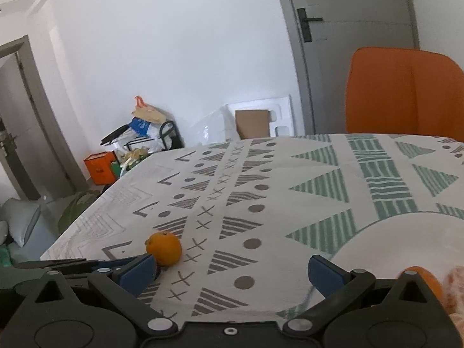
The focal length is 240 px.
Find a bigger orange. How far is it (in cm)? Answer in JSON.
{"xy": [163, 247], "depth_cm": 23.8}
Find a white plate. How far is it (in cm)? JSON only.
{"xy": [399, 233], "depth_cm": 16.3}
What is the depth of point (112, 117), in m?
1.995
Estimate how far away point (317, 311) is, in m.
0.061
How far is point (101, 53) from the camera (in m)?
1.606
